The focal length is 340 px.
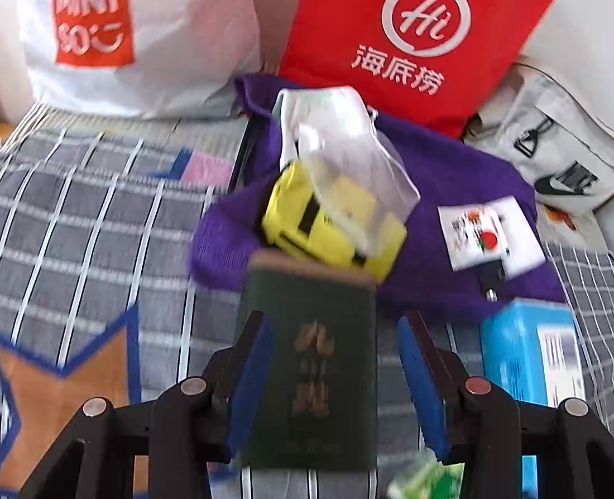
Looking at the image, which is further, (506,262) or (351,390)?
(506,262)

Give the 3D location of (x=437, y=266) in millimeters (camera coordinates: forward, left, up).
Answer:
(303, -121, -17)

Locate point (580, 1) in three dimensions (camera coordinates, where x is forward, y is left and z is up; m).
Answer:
(0.269, -0.380, 0.351)

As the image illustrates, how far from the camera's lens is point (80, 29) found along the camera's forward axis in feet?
0.576

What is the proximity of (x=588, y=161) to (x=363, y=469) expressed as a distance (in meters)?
0.488

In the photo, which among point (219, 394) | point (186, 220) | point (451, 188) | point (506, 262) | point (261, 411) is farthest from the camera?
point (451, 188)

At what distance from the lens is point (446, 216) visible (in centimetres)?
32.6

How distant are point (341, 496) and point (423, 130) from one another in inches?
14.24

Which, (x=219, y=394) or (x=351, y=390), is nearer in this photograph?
(x=219, y=394)

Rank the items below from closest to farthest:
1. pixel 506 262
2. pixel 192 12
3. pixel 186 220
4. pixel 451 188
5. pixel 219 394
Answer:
pixel 219 394, pixel 192 12, pixel 186 220, pixel 506 262, pixel 451 188

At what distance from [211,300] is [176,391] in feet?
0.521

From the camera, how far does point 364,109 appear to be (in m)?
0.303

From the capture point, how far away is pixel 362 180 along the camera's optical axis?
0.276 metres

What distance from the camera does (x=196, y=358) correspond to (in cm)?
20.8

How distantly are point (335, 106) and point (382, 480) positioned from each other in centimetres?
31.4

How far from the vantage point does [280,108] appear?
27.8 centimetres

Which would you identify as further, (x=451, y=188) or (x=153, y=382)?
(x=451, y=188)

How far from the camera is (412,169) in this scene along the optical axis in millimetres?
356

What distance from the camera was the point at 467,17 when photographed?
9.43 inches

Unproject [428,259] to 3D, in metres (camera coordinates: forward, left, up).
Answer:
(0.303, -0.112, -0.010)

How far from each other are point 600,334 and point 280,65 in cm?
53.6

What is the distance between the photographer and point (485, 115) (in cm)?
36.4

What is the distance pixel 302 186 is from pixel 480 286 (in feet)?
0.668
